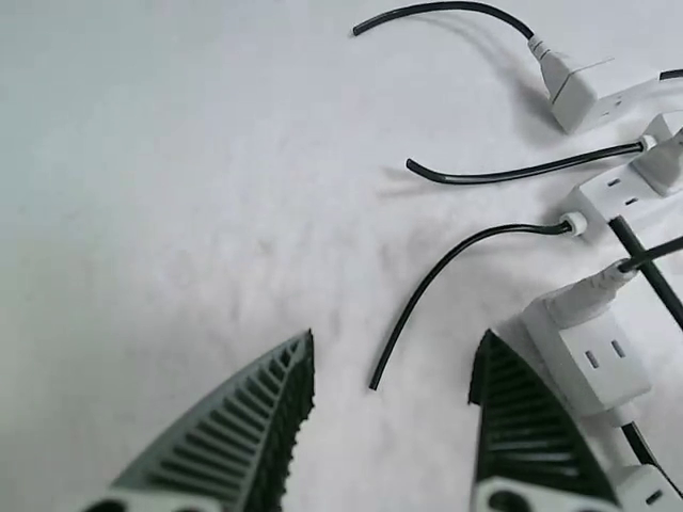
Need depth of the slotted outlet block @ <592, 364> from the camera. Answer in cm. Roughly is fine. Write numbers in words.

seventeen centimetres

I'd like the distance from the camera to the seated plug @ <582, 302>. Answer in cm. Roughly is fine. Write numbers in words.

sixteen centimetres

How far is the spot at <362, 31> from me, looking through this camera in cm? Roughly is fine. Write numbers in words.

twenty-five centimetres

